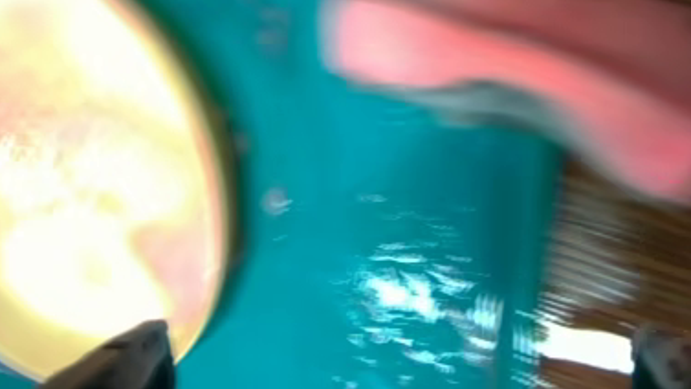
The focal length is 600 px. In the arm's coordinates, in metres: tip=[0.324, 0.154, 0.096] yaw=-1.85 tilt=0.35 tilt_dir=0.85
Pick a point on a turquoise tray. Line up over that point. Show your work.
Turquoise tray: pixel (358, 366)
Where the gripper would land: (503, 162)
Error right in the image: about -0.052 m
Error up in the image: about -0.089 m
Image right, in the arm's axes = (cos(yaw), sin(yaw)) = (cos(-1.85), sin(-1.85)) = (-0.276, -0.961)
Image up, in the arm's axes = (-sin(yaw), cos(yaw)) = (0.961, -0.276)
Move = error right * image right + error up * image up = -0.052 * (-0.276, -0.961) + (-0.089) * (0.961, -0.276) = (-0.071, 0.075) m
New position = tip + move = (0.324, 0.154) + (-0.071, 0.075) = (0.253, 0.229) m
Length of the move = sqrt((-0.071)^2 + 0.075^2) = 0.103 m
Lined up already (within 0.02 m)? 0.103 >= 0.02, so no
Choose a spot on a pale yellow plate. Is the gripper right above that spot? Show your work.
Pale yellow plate: pixel (44, 149)
Where the gripper would land: (503, 162)
Error right in the image: about -0.194 m
Error up in the image: about -0.016 m, after correcting for the viewing angle (in raw pixels, the point is above the landing spot)
Image right, in the arm's axes = (cos(yaw), sin(yaw)) = (cos(-1.85), sin(-1.85)) = (-0.276, -0.961)
Image up, in the arm's axes = (-sin(yaw), cos(yaw)) = (0.961, -0.276)
Move = error right * image right + error up * image up = -0.194 * (-0.276, -0.961) + (-0.016) * (0.961, -0.276) = (0.038, 0.191) m
New position = tip + move = (0.324, 0.154) + (0.038, 0.191) = (0.362, 0.345) m
Length of the move = sqrt(0.038^2 + 0.191^2) = 0.195 m
Lined up (within 0.02 m)? 0.195 >= 0.02, so no
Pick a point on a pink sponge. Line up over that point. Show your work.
Pink sponge: pixel (591, 63)
Where the gripper would land: (503, 162)
Error right in the image: about 0.024 m
Error up in the image: about 0.037 m
Image right, in the arm's axes = (cos(yaw), sin(yaw)) = (cos(-1.85), sin(-1.85)) = (-0.276, -0.961)
Image up, in the arm's axes = (-sin(yaw), cos(yaw)) = (0.961, -0.276)
Move = error right * image right + error up * image up = 0.024 * (-0.276, -0.961) + 0.037 * (0.961, -0.276) = (0.029, -0.033) m
New position = tip + move = (0.324, 0.154) + (0.029, -0.033) = (0.353, 0.121) m
Length of the move = sqrt(0.029^2 + (-0.033)^2) = 0.044 m
Lined up already (within 0.02 m)? 0.044 >= 0.02, so no
